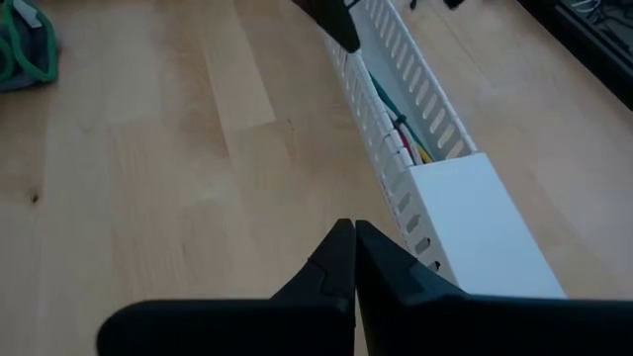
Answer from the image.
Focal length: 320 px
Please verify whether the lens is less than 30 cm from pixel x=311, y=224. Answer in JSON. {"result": true}
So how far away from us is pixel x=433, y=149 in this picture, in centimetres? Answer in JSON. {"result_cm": 24.5}
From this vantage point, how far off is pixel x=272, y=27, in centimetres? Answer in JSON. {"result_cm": 31.1}
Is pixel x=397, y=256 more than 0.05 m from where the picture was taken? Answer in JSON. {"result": true}
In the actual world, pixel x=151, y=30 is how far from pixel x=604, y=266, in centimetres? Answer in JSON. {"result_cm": 41.7}
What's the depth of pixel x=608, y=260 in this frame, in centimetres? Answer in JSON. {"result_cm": 22.0}
